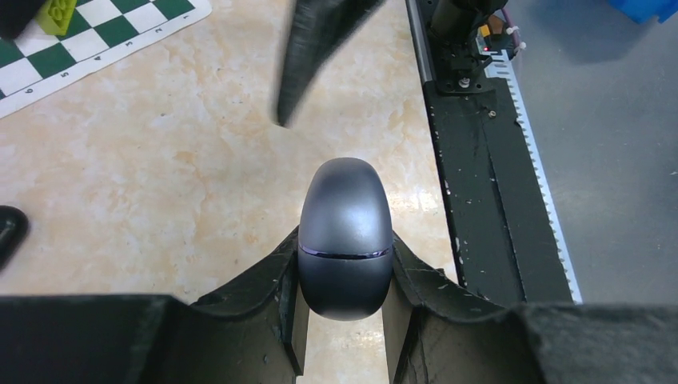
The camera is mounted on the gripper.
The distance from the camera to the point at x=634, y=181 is 42.6 cm.
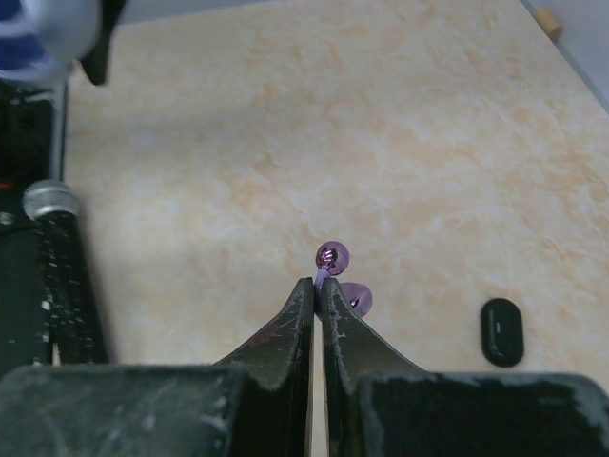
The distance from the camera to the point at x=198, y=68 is 60.0 cm.
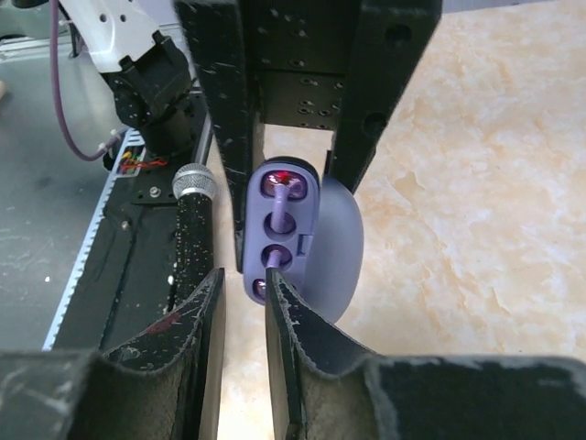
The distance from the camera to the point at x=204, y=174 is 43.9 cm.
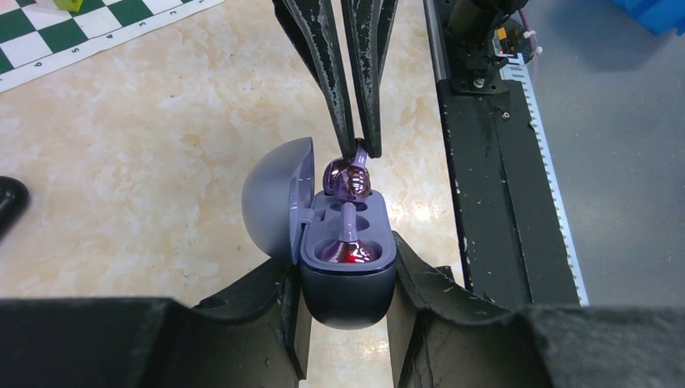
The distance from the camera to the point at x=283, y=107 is 38.9 cm.
